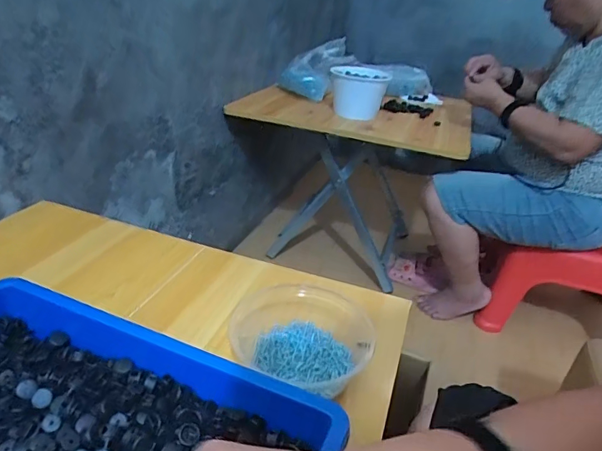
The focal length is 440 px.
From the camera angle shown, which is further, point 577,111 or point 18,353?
point 577,111

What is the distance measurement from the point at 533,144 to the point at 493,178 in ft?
0.642

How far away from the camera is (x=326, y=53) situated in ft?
4.462

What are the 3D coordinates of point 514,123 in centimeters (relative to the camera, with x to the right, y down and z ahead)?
(48.8, -23.3, 101.2)

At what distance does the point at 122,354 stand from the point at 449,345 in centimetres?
111.1

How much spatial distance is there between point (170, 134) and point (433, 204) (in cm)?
67.0

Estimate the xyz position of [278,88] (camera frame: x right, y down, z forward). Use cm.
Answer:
(-7.4, -44.6, 143.5)

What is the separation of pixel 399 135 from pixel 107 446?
942 millimetres

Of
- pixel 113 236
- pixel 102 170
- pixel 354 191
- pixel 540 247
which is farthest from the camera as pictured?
pixel 354 191

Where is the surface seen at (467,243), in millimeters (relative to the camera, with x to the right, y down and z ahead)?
(451, 49, 1203)

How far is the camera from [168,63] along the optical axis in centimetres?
95.4

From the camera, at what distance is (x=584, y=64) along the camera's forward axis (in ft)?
3.237

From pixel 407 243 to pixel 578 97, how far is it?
975mm

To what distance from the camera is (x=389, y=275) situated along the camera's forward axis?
1434mm

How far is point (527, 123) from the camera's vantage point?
989 millimetres

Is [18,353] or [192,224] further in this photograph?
[192,224]

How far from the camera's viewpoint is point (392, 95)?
1.408 metres

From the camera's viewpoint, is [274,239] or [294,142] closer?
[294,142]

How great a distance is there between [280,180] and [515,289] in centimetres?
80.8

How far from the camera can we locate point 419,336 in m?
1.339

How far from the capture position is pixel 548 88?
3.777 ft

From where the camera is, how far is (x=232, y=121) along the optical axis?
50.11 inches

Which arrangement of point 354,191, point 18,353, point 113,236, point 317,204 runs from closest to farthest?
1. point 18,353
2. point 113,236
3. point 317,204
4. point 354,191
